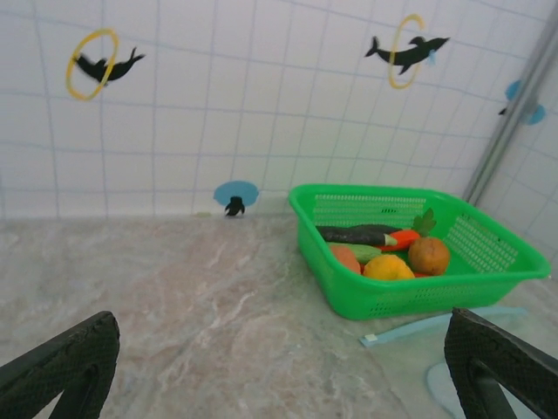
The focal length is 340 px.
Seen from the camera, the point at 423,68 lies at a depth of 0.674 m.
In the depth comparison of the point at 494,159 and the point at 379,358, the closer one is the point at 379,358.
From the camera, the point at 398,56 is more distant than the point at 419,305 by 0.165 m.
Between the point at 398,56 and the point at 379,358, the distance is 0.533 m.
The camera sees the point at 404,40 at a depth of 0.631 m.
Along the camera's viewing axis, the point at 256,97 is 0.591 m out.
